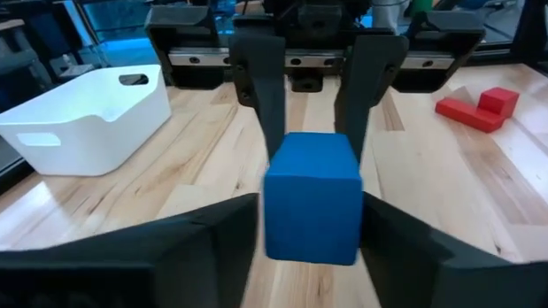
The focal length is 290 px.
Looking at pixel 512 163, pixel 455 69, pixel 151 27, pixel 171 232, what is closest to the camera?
pixel 171 232

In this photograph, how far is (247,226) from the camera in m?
0.088

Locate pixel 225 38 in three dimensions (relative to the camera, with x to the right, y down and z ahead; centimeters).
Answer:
(-2.8, -6.8, 16.8)

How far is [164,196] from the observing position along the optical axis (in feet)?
1.030

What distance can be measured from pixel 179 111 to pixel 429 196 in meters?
0.410

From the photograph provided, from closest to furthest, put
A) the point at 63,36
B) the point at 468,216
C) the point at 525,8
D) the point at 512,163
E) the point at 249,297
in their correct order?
1. the point at 249,297
2. the point at 468,216
3. the point at 512,163
4. the point at 525,8
5. the point at 63,36

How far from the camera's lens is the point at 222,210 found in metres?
0.084

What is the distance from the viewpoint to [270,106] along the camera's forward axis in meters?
0.146

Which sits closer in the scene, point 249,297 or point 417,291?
point 417,291

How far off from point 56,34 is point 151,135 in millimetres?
3844

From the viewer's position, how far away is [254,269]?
223mm

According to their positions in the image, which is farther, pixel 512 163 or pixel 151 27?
pixel 512 163

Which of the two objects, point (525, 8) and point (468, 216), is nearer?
point (468, 216)

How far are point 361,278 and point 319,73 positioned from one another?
0.148 metres

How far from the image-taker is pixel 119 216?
0.970 ft

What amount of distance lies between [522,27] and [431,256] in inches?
23.45

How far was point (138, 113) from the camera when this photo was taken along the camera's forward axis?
0.403 metres

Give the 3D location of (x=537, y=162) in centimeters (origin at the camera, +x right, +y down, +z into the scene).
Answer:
(26.4, 0.8, 28.0)

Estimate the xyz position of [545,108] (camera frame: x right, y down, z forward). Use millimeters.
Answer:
(347, -58, 358)

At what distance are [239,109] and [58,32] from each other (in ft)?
12.759

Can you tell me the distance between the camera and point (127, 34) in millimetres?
4270

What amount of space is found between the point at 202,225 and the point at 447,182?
27.8cm

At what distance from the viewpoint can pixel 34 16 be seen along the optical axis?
3048mm
